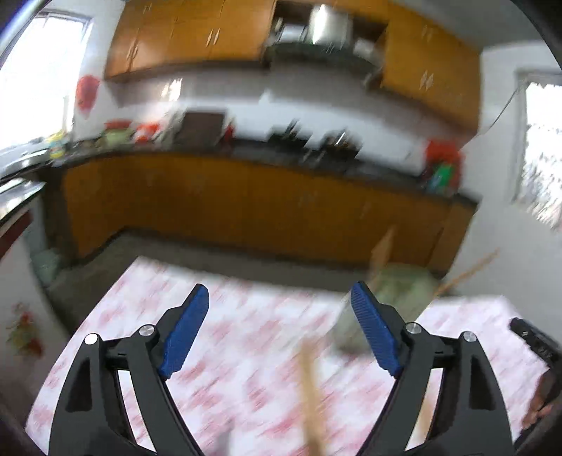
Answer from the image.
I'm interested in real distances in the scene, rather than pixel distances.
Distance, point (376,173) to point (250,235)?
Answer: 1.12 metres
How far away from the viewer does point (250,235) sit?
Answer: 1.56 metres
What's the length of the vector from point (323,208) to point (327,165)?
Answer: 0.30 metres
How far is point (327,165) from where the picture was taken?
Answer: 1.43 metres
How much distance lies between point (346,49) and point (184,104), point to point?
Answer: 1.52 metres
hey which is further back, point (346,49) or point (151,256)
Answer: point (151,256)
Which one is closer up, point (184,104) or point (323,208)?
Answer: point (323,208)
